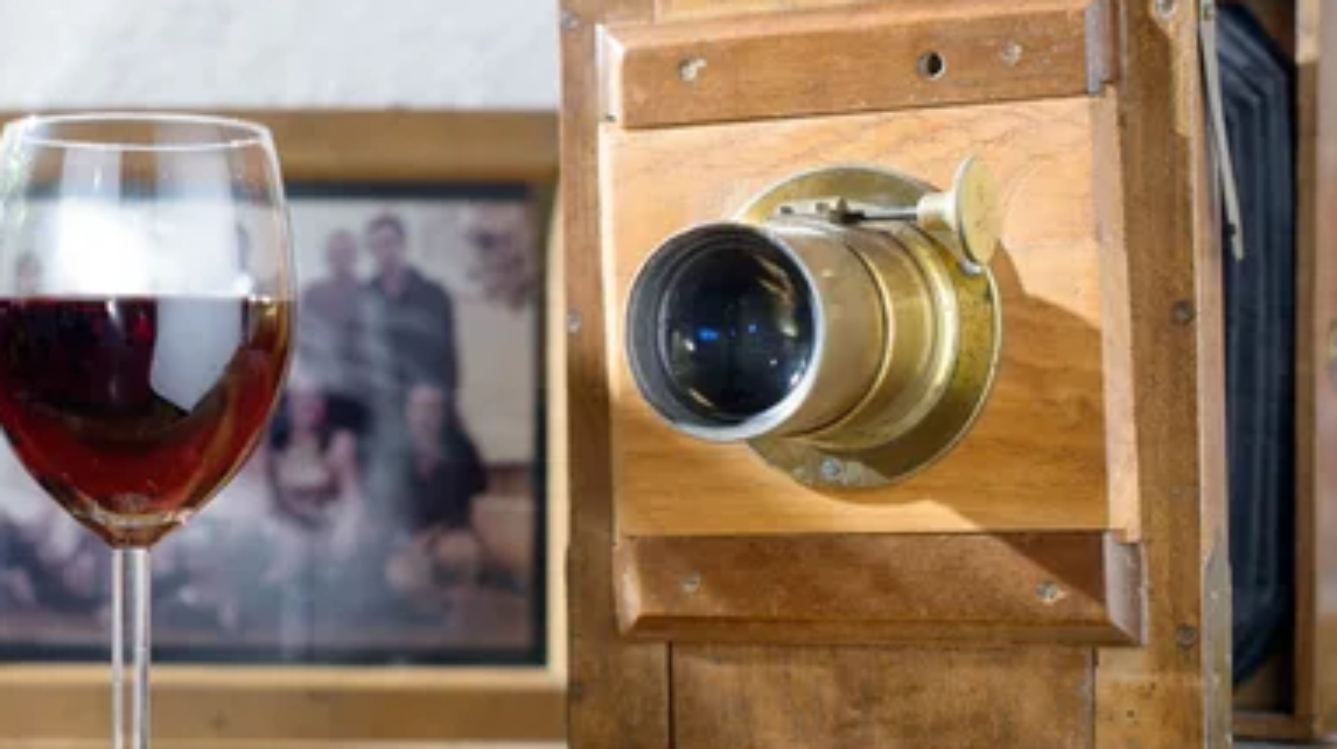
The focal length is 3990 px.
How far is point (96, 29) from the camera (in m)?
1.41
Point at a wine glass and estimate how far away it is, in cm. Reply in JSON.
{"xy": [131, 383], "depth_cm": 99.0}
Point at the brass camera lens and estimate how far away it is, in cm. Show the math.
Pixel: (824, 327)
Edge pixels: (628, 355), (995, 299)
Size in pixels = sqrt((995 - 628)^2 + (355 - 299)^2) = 371 px
Real size ≈ 9.7 cm
Distance from the camera = focal length * real size / size in pixels = 3990 * 9.7 / 371 = 104.3 cm
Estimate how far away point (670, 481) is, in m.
1.10
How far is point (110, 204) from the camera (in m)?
1.00
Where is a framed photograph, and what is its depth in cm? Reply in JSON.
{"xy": [316, 512], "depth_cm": 136.1}
